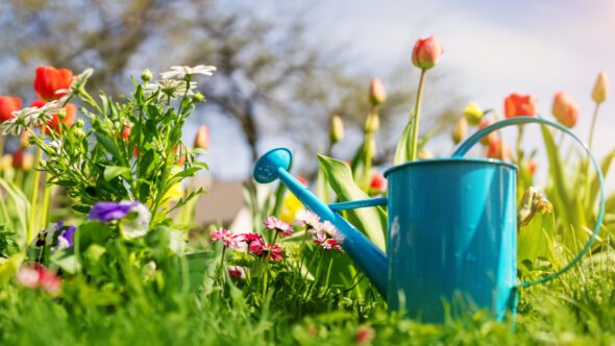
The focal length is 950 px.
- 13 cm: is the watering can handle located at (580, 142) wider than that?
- yes
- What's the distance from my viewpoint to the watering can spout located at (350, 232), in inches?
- 42.6 in
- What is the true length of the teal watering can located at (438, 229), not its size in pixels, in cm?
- 34.8 cm
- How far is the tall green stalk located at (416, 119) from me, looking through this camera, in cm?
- 125.3 cm
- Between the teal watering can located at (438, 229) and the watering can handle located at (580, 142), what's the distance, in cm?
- 17.7 cm
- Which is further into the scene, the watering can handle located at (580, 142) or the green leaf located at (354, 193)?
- the green leaf
